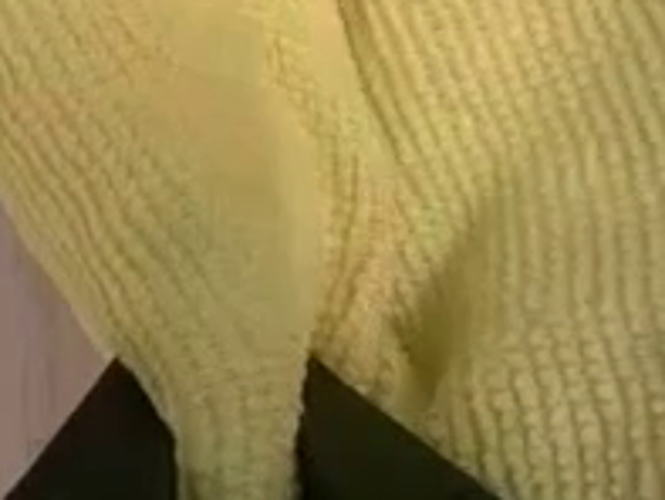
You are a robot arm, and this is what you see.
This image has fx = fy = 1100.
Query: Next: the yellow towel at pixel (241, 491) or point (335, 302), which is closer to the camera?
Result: The yellow towel at pixel (241, 491)
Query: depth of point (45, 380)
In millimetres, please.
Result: 124 millimetres
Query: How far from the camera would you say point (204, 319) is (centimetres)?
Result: 9.3 centimetres
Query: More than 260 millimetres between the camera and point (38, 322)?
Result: No
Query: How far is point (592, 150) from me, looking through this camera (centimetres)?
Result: 10.5 centimetres
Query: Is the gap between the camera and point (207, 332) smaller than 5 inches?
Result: Yes
